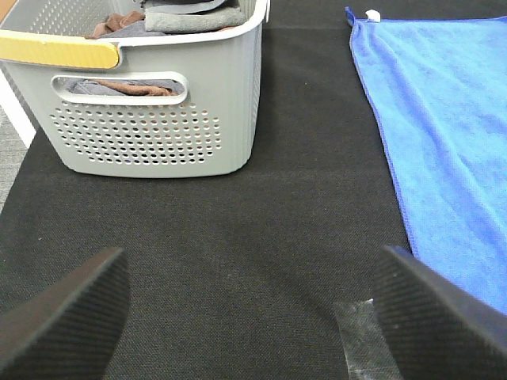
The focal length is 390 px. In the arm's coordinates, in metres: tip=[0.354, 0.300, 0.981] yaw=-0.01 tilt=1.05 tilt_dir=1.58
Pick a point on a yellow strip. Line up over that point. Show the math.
Yellow strip: pixel (59, 49)
Going straight down, the gripper lands: below the picture
Offset right in the picture ≈ -0.154 m
Offset up in the picture ≈ 0.223 m
Picture right, in the arm's axes = (cos(yaw), sin(yaw)) = (cos(-0.01), sin(-0.01)) = (1.000, -0.010)
Picture up, in the arm's axes = (-sin(yaw), cos(yaw)) = (0.010, 1.000)
Move = offset right × picture right + offset up × picture up = -0.154 × (1.000, -0.010) + 0.223 × (0.010, 1.000) = (-0.152, 0.225) m
Target = tip + move = (0.354, 0.300) + (-0.152, 0.225) = (0.202, 0.525) m
Length of the move = √((-0.152)² + 0.225²) = 0.272 m
Lined up already (within 0.02 m)? 0.272 ≥ 0.02, so no
